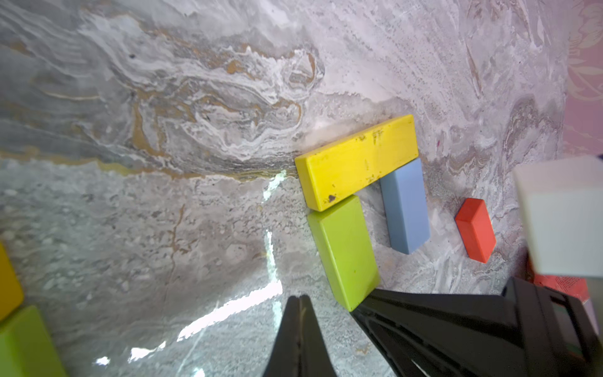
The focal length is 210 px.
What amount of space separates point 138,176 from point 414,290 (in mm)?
214

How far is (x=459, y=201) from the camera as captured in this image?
212mm

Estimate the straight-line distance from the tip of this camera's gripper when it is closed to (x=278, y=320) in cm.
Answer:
3.7

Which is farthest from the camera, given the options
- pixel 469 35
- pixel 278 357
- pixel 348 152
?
pixel 469 35

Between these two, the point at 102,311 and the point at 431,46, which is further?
the point at 431,46

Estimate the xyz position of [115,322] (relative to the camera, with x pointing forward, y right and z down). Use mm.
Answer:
(85, -74, 52)

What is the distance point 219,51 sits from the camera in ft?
0.315

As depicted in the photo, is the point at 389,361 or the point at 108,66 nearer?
the point at 108,66

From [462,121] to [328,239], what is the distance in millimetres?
186

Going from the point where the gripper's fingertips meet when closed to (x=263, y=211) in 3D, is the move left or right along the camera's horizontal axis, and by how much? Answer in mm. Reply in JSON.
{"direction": "left", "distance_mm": 19}

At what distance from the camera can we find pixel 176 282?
0.095m

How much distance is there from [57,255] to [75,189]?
0.023 m

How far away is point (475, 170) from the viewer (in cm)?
22.2

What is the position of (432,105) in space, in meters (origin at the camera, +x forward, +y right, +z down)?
(0.177, 0.112, -0.063)

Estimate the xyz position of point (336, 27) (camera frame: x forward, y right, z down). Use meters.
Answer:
(0.126, 0.023, -0.088)

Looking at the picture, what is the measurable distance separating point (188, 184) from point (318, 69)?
0.091 m

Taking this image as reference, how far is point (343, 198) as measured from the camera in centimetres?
11.9

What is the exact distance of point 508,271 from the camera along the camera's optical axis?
0.966 ft

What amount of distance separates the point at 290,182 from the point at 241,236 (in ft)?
0.123

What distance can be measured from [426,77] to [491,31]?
0.407ft

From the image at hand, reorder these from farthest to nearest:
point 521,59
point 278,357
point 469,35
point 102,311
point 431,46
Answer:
point 521,59 > point 469,35 > point 431,46 > point 102,311 > point 278,357

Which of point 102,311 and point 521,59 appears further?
point 521,59

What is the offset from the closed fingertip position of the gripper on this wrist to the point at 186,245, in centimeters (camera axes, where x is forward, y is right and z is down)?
(0.0, -5.1, -2.5)

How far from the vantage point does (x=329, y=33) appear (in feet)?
0.404

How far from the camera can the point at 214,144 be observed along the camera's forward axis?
0.098 metres

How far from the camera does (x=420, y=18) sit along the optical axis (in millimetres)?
161

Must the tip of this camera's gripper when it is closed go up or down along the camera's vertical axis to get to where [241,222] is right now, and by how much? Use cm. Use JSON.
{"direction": "up", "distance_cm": 3.3}
